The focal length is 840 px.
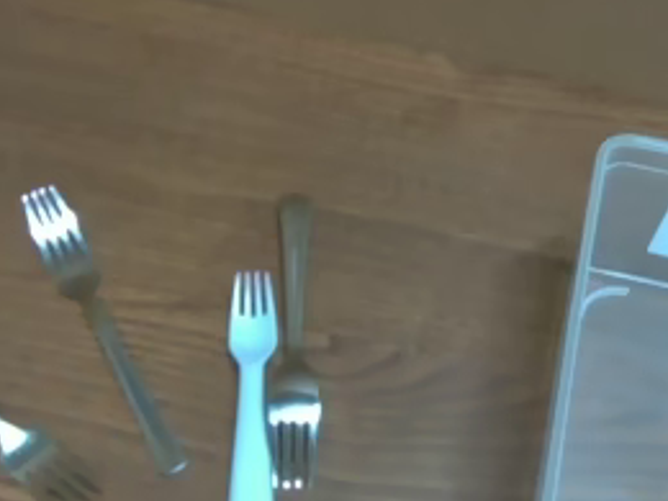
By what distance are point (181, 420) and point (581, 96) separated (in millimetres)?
357

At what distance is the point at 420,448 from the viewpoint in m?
0.418

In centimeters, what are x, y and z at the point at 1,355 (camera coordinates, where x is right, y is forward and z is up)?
(-16.8, 44.9, -5.5)

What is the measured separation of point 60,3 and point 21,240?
21.2 centimetres

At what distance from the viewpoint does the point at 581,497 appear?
400mm

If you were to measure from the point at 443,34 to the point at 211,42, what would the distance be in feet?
0.527

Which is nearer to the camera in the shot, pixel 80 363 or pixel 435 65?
pixel 80 363

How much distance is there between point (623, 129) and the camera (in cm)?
56.7

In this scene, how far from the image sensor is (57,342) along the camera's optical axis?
1.492 ft

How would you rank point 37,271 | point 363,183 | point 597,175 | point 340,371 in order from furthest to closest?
point 363,183 > point 37,271 > point 340,371 > point 597,175

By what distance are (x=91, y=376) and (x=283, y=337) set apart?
99 mm

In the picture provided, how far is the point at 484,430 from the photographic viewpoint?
0.425m

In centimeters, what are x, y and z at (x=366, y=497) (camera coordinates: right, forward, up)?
(1.6, 40.1, -12.1)

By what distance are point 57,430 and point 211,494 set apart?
0.084 metres

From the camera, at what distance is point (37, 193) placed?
50.0cm

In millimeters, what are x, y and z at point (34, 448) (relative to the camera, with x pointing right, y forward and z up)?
(-142, 415, -96)

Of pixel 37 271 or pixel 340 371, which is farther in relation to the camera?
pixel 37 271

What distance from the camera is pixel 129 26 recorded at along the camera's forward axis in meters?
0.615

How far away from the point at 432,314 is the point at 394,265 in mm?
40

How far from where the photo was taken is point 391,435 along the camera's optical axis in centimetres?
42.2

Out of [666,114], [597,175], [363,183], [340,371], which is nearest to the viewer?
[597,175]

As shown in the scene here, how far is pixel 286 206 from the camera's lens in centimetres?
51.4

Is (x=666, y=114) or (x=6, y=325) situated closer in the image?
(x=6, y=325)
